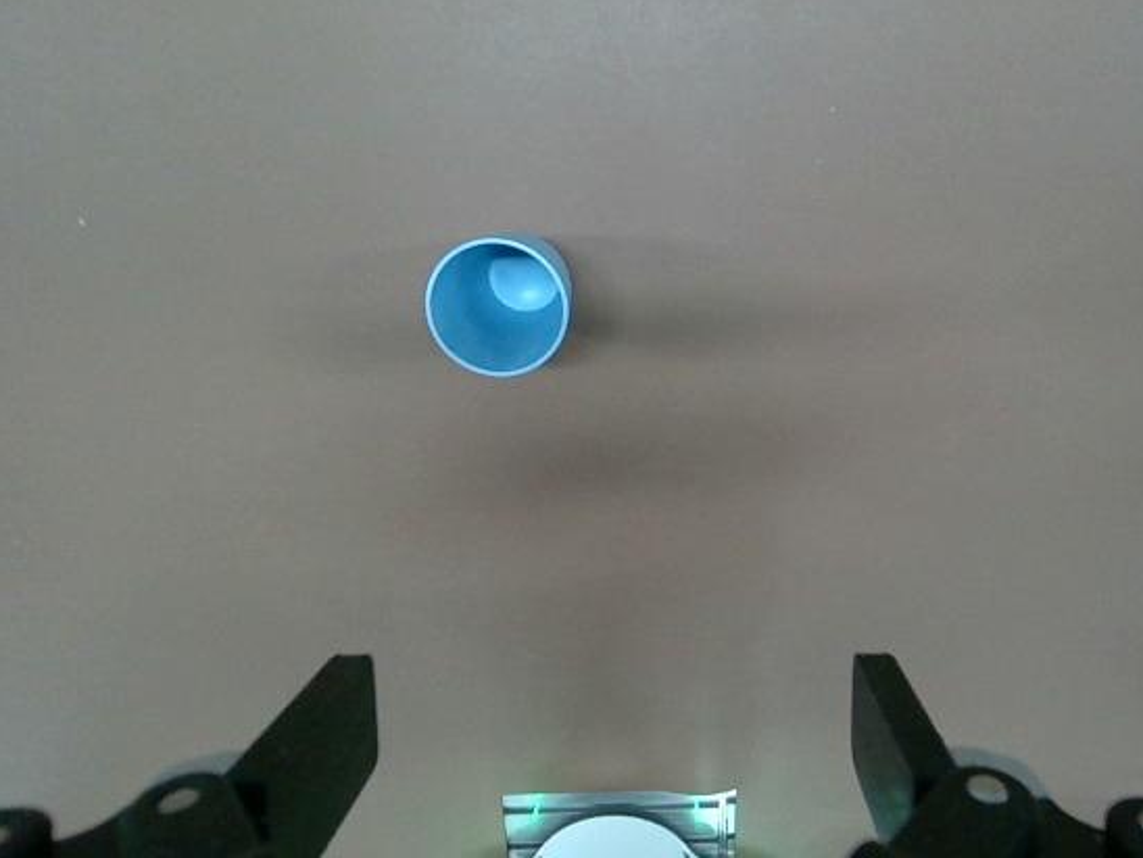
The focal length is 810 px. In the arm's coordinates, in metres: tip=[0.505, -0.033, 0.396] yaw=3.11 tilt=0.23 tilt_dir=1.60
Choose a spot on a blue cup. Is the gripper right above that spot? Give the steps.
Blue cup: pixel (501, 293)
Going straight down, the gripper lands at: (642, 274)
Gap right in the image ≈ -0.096 m
Gap up in the image ≈ -0.009 m
Image right, in the arm's axes = (cos(yaw), sin(yaw)) = (cos(3.11), sin(3.11)) = (-1.000, 0.032)
Image up, in the arm's axes = (-sin(yaw), cos(yaw)) = (-0.032, -1.000)
Move = gap right × image right + gap up × image up = -0.096 × (-1.000, 0.032) + (-0.009) × (-0.032, -1.000) = (0.096, 0.006) m
Target = tip + move = (0.505, -0.033) + (0.096, 0.006) = (0.601, -0.027) m
Distance to move = √(0.096² + 0.006²) = 0.096 m
Lined up (within 0.02 m)? 0.096 ≥ 0.02, so no
